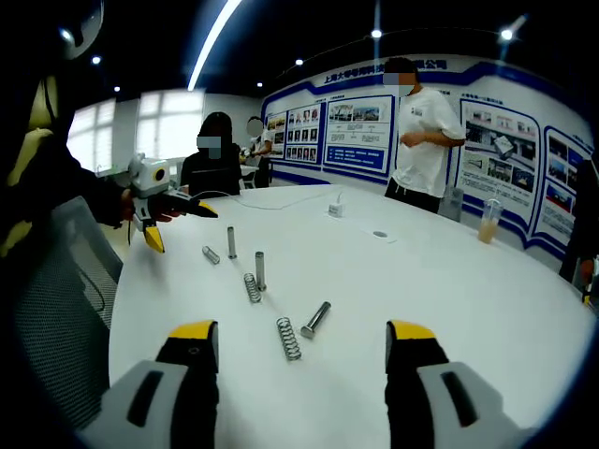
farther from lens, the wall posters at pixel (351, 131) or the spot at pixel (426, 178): wall posters at pixel (351, 131)
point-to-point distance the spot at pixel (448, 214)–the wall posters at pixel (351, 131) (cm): 173.9
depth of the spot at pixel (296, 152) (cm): 355.1
